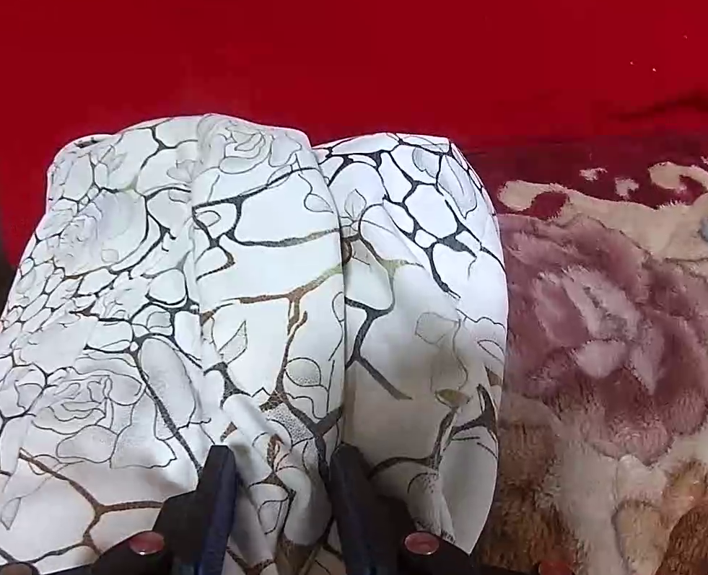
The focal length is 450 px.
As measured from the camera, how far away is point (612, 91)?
310 millimetres

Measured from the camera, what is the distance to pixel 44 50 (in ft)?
1.079

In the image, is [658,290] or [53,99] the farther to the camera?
[53,99]

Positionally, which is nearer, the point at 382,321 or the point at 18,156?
the point at 382,321

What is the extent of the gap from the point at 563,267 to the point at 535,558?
12.6 centimetres

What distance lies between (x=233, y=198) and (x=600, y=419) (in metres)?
0.148

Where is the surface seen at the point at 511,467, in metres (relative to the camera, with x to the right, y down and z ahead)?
(0.046, 0.049, 0.112)

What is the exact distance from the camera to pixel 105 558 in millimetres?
60

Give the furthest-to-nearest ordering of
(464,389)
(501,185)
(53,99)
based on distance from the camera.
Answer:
(53,99), (501,185), (464,389)

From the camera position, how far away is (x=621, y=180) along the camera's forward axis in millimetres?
227

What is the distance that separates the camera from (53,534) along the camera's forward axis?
0.078 meters

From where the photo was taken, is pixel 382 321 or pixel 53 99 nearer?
pixel 382 321

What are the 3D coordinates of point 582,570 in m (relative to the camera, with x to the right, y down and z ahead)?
(0.063, 0.069, 0.087)

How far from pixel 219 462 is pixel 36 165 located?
0.405 m

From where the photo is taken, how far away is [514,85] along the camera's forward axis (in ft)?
1.077

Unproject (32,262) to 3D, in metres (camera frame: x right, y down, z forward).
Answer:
(-0.167, -0.018, 0.190)

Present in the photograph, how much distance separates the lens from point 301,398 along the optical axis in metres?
0.115

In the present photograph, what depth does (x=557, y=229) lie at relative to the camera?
0.204 meters

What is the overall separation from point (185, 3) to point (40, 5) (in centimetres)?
18.3

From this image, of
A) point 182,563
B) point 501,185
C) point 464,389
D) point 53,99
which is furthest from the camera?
point 53,99

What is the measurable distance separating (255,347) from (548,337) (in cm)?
10.3

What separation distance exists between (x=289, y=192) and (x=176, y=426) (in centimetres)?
8.8

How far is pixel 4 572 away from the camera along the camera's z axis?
0.161 ft
